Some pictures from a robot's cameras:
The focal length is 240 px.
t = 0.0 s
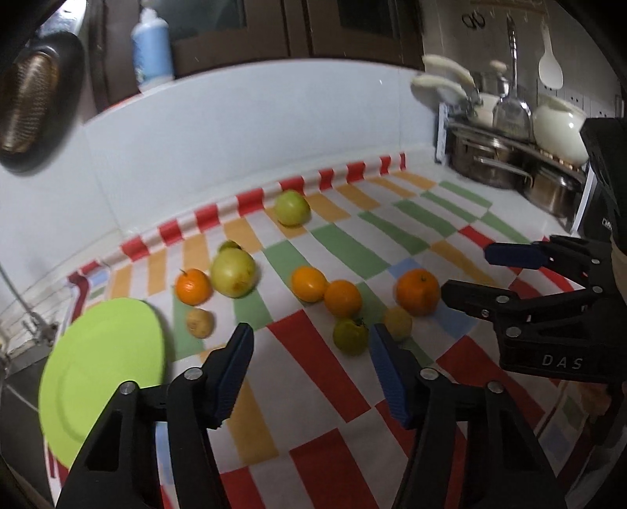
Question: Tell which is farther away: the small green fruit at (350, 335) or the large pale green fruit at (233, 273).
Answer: The large pale green fruit

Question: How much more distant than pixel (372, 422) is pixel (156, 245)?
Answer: About 19.5 cm

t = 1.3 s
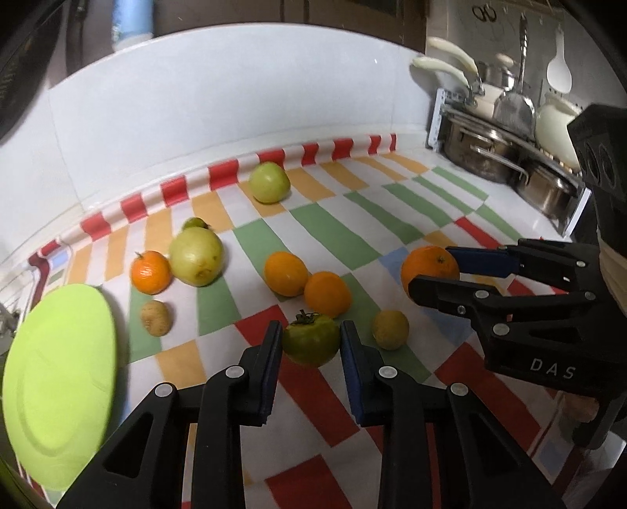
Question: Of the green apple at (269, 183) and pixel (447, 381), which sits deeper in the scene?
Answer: The green apple at (269, 183)

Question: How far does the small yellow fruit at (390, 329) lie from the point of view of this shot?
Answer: About 14.6 cm

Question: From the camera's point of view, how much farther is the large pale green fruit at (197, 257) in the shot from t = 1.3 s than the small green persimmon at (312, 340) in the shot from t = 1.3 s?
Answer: About 6.7 cm

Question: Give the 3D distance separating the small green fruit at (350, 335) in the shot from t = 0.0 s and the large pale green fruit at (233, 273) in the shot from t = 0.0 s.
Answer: About 12.2 cm

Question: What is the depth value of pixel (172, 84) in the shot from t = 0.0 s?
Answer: About 22.6 cm

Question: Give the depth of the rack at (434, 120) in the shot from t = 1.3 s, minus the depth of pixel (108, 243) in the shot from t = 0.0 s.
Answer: 13.8 cm

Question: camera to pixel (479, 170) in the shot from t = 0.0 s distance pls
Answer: About 41.5 cm

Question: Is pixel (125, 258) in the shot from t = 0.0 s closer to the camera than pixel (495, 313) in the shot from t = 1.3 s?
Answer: No

